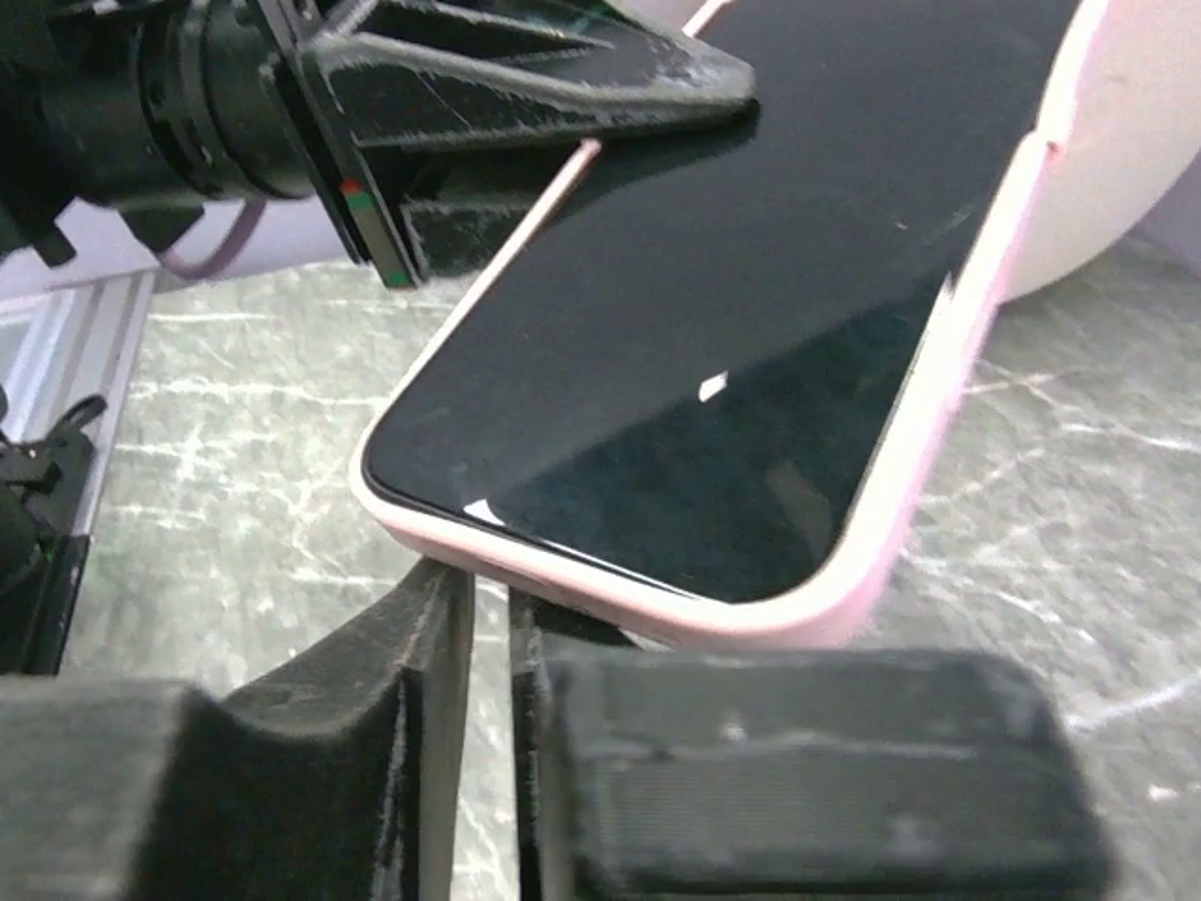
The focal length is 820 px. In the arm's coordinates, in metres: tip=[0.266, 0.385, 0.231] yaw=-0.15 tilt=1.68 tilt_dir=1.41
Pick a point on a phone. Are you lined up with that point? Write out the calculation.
Phone: at (729, 357)
Spot straight below the gripper: (493, 549)
Offset right in the picture ≈ 0.037 m
Offset up in the picture ≈ -0.012 m (measured in the arm's xy plane; from this camera angle, the point appears above the landing spot)
Picture right, in the arm's axes = (cos(yaw), sin(yaw)) = (cos(-0.15), sin(-0.15)) = (0.989, -0.149)
Picture up, in the arm's axes = (-sin(yaw), cos(yaw)) = (0.149, 0.989)
Move = offset right × picture right + offset up × picture up = 0.037 × (0.989, -0.149) + (-0.012) × (0.149, 0.989) = (0.035, -0.017) m
Target = tip + move = (0.266, 0.385) + (0.035, -0.017) = (0.301, 0.368) m
Length of the move = √(0.035² + (-0.017)²) = 0.039 m
Lined up (within 0.02 m)? 0.039 ≥ 0.02, so no
